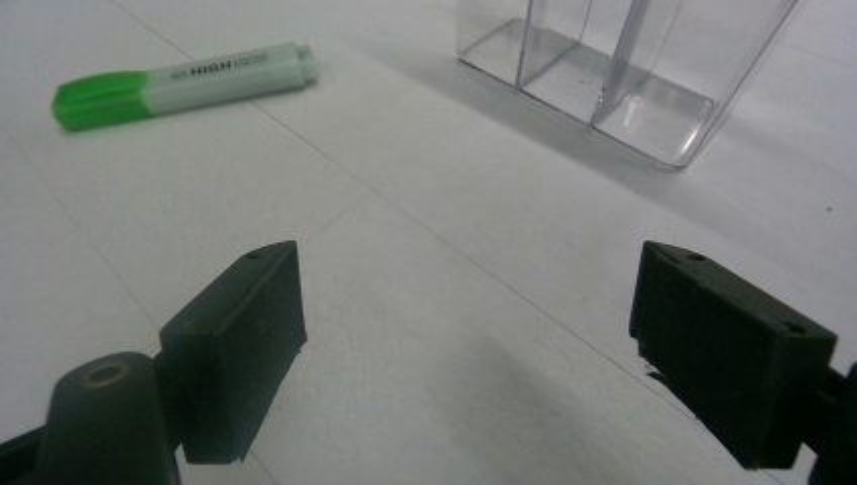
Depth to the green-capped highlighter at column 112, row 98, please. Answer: It's about 202 millimeters away.
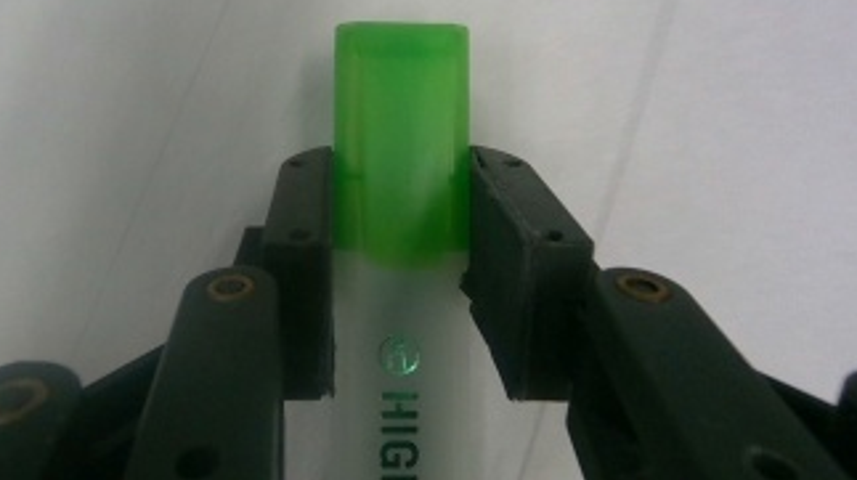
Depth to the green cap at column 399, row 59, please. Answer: It's about 89 millimeters away.
